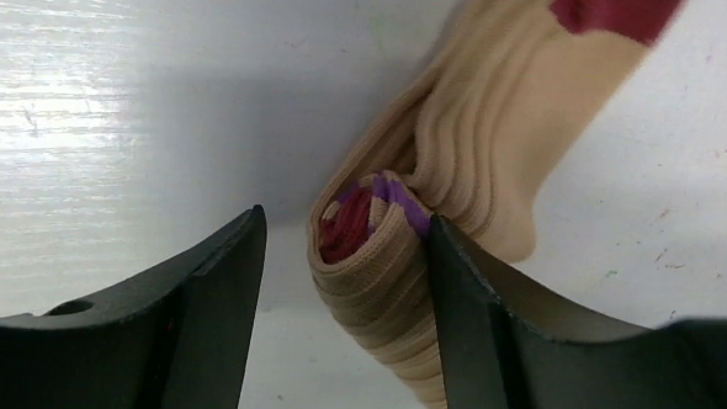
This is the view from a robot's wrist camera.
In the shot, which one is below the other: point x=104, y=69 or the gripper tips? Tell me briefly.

The gripper tips appear below point x=104, y=69 in the shot.

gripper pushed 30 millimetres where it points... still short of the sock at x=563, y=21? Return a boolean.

True

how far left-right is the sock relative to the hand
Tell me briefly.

About 70 millimetres right, I think.

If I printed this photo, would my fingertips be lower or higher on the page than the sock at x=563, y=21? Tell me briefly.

The fingertips are lower in the photo.

